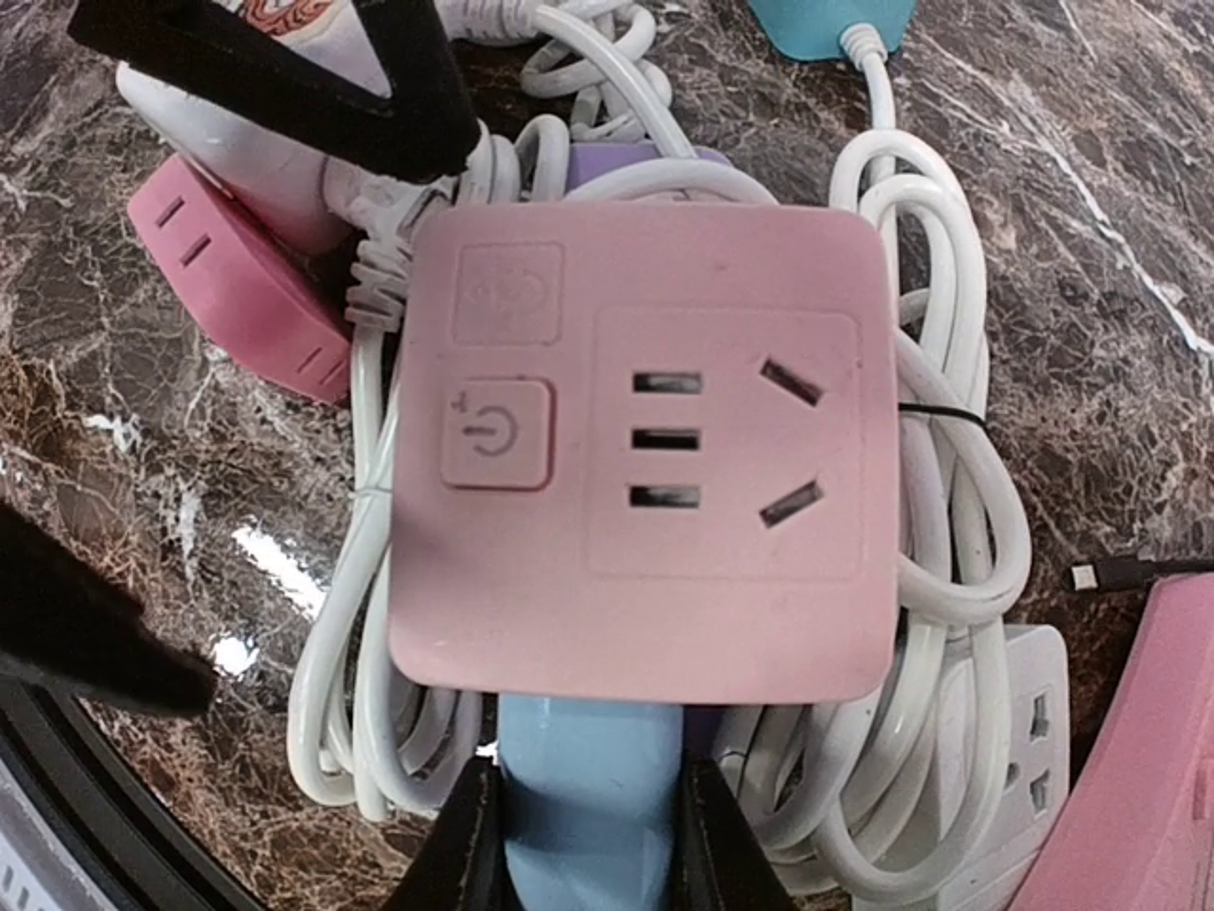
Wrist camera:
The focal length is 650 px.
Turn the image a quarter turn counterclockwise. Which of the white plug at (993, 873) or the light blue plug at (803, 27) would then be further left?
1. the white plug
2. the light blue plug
2. the light blue plug
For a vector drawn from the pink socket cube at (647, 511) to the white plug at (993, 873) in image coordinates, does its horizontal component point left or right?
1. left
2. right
2. right
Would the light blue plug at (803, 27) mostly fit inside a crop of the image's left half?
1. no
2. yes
1. no
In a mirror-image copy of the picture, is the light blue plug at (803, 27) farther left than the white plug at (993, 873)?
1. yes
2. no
2. no
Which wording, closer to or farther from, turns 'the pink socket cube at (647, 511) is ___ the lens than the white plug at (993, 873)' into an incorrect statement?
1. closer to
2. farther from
2. farther from
